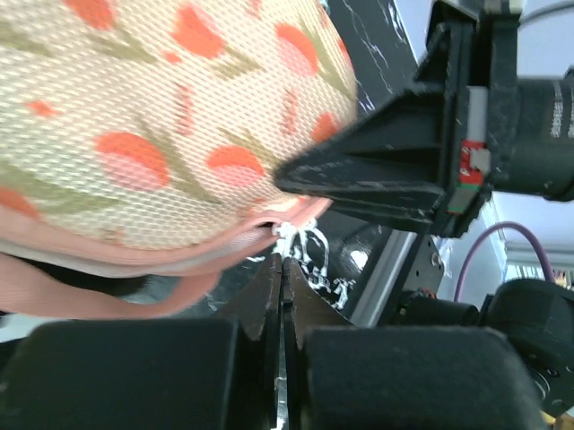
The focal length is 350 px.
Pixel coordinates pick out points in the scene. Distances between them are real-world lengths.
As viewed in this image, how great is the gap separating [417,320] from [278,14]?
26.8 centimetres

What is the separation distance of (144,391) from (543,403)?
29.9cm

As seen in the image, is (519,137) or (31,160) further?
(519,137)

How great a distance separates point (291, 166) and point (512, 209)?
53.3 centimetres

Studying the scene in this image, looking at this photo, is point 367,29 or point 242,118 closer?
point 242,118

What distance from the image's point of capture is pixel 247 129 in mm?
157

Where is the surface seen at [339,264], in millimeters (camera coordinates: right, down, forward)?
(42, 38, 285)

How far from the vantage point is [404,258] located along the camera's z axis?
356 mm

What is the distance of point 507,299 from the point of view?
0.27m

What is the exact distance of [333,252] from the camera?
0.28 meters

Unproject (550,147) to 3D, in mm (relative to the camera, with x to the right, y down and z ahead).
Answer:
(112, -30, 148)

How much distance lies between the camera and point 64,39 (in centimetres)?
11.2

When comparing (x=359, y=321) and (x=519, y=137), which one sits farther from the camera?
(x=359, y=321)

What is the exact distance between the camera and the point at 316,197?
0.598 ft

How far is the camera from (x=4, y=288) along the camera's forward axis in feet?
0.42

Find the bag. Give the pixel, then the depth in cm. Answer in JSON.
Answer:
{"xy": [161, 116], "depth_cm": 13.3}

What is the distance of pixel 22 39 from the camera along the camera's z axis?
10.5 centimetres

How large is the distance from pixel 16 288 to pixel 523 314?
0.30 m
